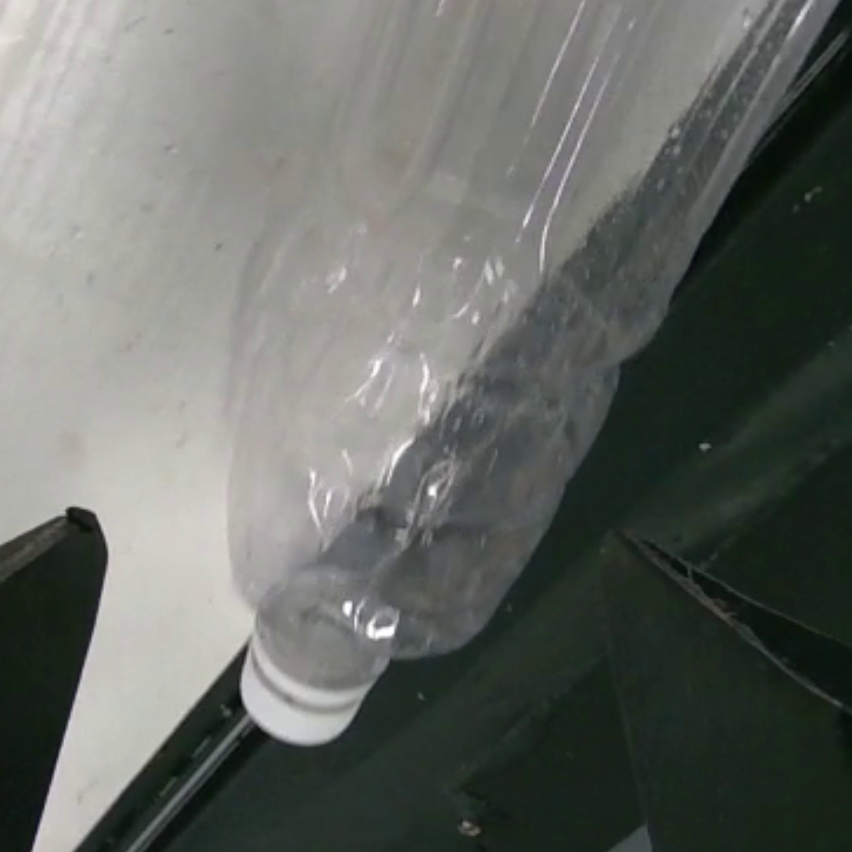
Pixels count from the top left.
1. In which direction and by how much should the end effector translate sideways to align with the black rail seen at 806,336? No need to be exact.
About 10cm to the right.
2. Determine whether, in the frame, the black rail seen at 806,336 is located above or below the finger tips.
In the frame, the black rail seen at 806,336 is above the finger tips.
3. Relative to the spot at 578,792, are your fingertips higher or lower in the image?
In the image, the fingertips appear higher than the spot at 578,792.
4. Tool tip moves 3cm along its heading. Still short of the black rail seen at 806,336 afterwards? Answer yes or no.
Yes.
